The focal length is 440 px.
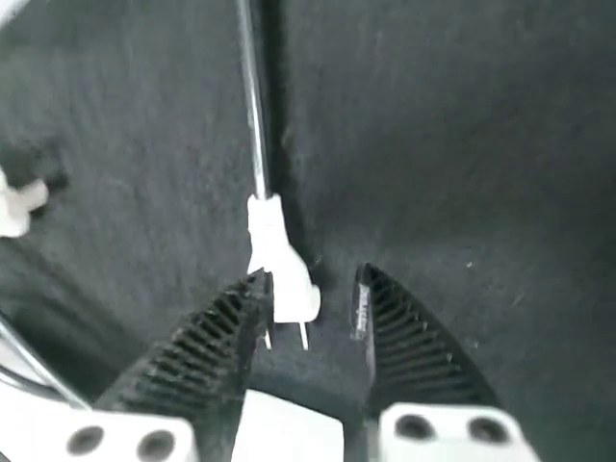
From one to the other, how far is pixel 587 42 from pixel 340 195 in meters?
0.073

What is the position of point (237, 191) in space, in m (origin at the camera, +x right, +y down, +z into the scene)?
(-0.019, -0.010, 0.129)

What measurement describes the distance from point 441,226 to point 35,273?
0.130 metres

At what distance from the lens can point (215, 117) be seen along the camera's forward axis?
0.396 feet

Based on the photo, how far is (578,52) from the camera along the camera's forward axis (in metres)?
0.110

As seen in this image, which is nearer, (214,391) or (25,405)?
(214,391)

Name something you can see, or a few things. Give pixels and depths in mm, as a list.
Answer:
- white two-prong plug [279,275]: 129 mm

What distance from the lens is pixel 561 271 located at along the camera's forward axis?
5.25 inches

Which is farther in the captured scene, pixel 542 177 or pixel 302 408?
pixel 302 408

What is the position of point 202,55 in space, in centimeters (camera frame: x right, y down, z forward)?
(-2.6, -4.4, 11.5)

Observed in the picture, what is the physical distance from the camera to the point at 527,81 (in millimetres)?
113

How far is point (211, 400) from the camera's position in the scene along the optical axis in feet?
0.278

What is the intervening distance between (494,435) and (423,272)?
6.5 centimetres

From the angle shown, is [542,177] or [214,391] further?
[542,177]

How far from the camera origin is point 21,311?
0.491ft

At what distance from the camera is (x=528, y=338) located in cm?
14.3

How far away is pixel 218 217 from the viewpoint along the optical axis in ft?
0.433

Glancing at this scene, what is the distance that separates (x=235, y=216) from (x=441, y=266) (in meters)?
0.065
